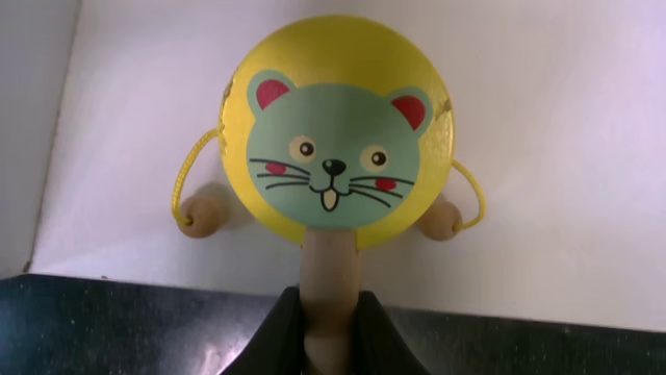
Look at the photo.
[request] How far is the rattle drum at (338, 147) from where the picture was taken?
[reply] 7.4 centimeters.
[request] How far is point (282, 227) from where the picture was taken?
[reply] 8.2 centimeters.
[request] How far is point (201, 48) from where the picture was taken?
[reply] 10.7 centimeters.
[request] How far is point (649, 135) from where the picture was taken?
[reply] 11.7 centimeters.
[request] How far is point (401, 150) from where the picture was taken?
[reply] 7.4 centimeters.
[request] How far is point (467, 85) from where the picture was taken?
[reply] 11.3 centimeters.
